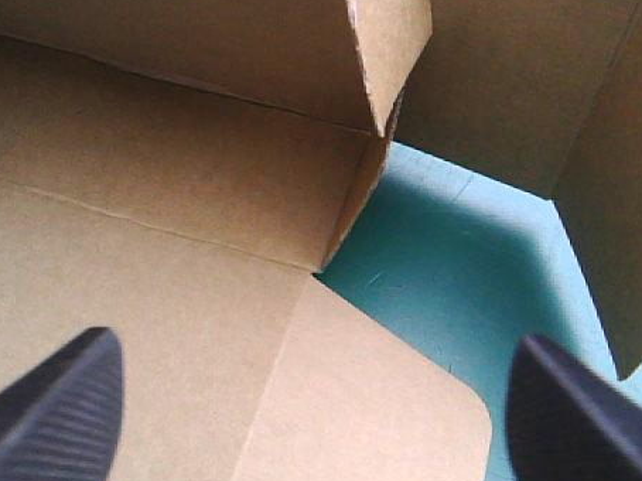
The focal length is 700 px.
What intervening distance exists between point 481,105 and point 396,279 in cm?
9.6

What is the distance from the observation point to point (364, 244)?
37.0 cm

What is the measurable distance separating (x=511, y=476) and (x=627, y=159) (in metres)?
0.14

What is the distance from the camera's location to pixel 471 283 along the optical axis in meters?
0.36

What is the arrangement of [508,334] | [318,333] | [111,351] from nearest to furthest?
[111,351] < [318,333] < [508,334]

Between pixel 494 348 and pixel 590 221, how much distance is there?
7.5 centimetres

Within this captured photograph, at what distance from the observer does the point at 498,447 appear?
314 millimetres

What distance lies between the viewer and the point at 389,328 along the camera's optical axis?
34.2 centimetres

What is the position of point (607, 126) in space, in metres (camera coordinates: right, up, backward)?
(0.120, 0.048, -0.296)

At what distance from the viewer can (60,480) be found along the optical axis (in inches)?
3.81

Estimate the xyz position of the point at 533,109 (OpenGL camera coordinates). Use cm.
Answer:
(9.8, 6.1, -32.3)

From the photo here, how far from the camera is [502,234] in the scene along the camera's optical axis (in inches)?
14.84

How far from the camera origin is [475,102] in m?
0.34

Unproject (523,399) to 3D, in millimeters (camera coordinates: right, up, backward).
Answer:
(32, -25, -115)

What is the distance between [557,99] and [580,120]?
15 mm

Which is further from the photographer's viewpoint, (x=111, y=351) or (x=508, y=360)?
(x=508, y=360)

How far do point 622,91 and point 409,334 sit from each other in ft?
0.47

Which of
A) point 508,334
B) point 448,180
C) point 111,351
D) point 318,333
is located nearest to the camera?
point 111,351

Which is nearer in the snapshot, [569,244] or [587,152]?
[587,152]

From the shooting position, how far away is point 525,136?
13.37 inches

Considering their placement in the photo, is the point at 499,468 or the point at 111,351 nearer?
the point at 111,351

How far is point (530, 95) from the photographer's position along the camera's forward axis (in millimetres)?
317

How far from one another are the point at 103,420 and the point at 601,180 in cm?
25.7
